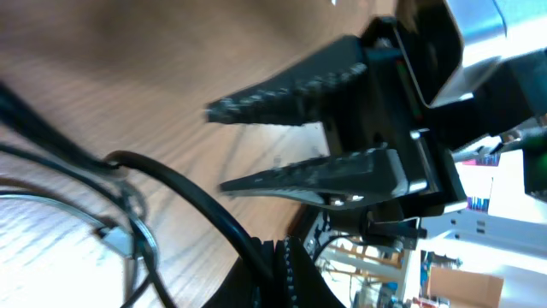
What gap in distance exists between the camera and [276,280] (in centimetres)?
7.2

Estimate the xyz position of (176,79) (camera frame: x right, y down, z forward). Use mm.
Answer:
(-85, -65, 238)

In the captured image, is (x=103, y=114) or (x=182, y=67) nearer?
(x=103, y=114)

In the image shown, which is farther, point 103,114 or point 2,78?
point 103,114

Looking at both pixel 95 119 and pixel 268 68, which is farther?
pixel 268 68

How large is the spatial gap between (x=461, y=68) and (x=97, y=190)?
0.700 feet

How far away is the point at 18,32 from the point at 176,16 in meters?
0.113

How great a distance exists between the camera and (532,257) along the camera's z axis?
1.026 ft

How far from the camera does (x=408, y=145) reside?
0.380 ft

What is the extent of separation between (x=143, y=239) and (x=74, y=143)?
8.7 cm

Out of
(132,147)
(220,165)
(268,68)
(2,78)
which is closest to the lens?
(2,78)

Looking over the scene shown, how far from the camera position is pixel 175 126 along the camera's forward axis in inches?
9.48

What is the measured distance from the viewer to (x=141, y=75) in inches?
8.31

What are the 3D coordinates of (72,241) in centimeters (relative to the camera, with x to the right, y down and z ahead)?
(-13.2, 5.7, 17.8)

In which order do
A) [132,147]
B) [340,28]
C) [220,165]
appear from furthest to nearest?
[340,28], [220,165], [132,147]

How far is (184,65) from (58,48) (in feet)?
0.308

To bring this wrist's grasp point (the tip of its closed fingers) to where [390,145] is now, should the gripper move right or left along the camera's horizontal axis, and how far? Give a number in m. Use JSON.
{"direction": "right", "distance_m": 0.050}

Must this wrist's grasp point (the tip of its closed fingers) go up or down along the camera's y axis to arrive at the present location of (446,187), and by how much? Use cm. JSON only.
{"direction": "up", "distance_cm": 2.0}

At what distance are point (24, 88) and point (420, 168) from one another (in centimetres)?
20.9

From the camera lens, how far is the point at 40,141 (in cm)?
16.2

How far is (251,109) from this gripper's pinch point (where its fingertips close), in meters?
0.074

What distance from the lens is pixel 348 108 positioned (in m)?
0.146

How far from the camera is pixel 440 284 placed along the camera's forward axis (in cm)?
326.4

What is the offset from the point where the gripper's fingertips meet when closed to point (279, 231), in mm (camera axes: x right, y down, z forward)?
(6, 76, 301)

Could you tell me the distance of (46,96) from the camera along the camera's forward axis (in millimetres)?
163

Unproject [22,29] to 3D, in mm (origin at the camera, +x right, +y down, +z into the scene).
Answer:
(-140, -69, 152)

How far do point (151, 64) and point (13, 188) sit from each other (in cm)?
12.1
